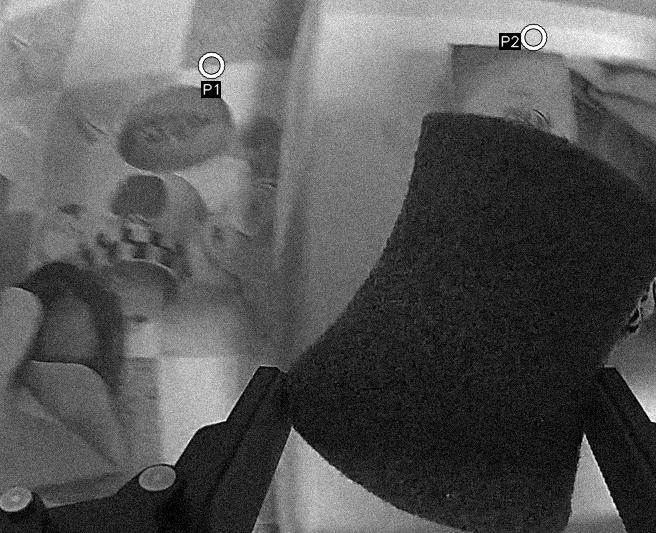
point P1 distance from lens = 21 cm
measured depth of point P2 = 20 cm
